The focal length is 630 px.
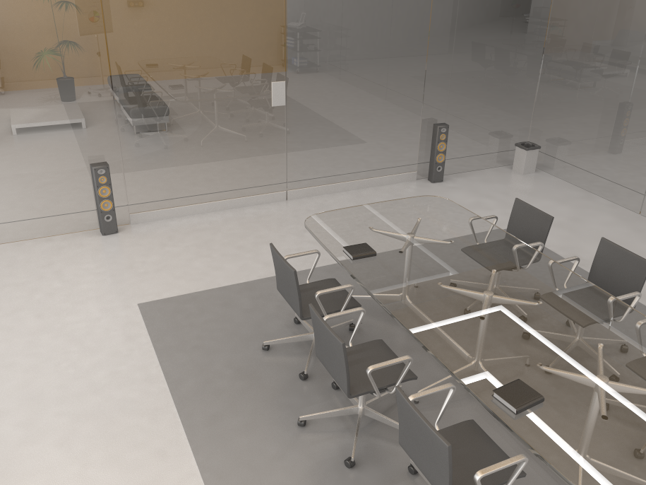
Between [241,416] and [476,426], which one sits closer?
[476,426]

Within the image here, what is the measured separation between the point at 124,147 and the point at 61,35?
44.0 inches

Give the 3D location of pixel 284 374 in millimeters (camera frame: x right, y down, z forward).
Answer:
(-264, 896, 4254)

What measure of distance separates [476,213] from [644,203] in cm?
181

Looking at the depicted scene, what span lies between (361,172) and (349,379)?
408cm

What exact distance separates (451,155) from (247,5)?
3.17 metres

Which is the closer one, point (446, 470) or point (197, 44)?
point (446, 470)

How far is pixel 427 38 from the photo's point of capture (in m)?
6.95

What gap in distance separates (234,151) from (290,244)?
1.24 meters

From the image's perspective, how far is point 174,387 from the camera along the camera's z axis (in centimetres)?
410

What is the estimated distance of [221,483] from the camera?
340 centimetres

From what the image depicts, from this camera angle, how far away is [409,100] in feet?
23.6

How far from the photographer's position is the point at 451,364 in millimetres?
3214

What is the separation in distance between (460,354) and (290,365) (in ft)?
4.74

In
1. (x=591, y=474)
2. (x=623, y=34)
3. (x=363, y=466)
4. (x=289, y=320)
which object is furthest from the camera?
(x=623, y=34)

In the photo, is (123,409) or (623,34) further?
(623,34)

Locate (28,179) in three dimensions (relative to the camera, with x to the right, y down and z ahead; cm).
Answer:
(-272, -58, 579)

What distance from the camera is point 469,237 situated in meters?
4.57

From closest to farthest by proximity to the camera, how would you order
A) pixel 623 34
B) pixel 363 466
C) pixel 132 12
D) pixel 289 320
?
pixel 363 466
pixel 289 320
pixel 132 12
pixel 623 34

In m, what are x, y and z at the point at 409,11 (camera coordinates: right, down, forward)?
(0.93, -2.47, 6.72)

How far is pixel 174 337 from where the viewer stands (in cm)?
461

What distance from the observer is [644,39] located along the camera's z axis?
21.2 ft

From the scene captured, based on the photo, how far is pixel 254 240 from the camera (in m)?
6.11
